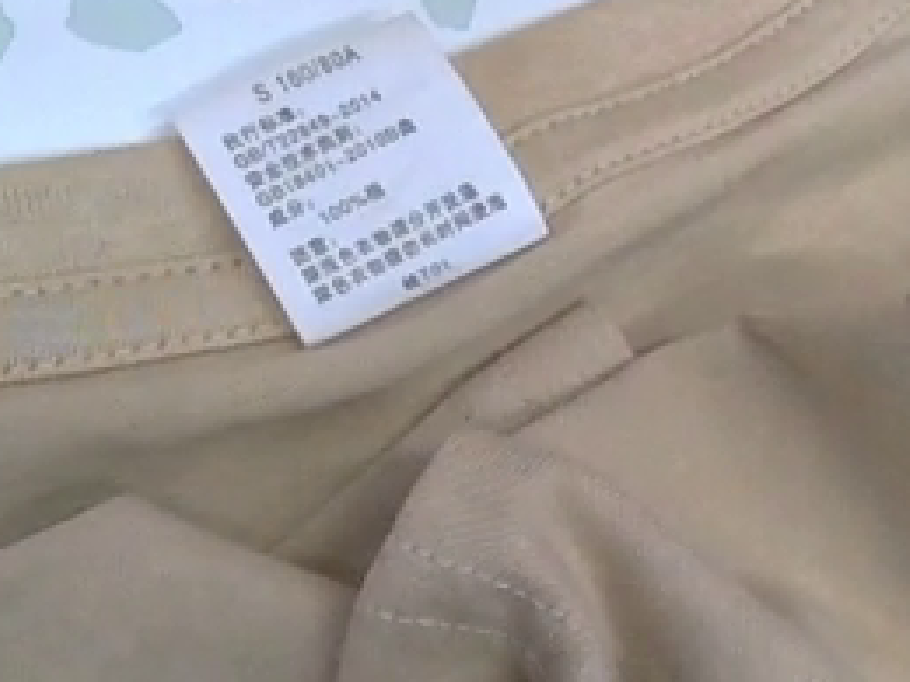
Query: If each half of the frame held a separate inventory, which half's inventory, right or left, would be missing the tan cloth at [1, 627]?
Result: Right
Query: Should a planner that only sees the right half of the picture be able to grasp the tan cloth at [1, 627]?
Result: No
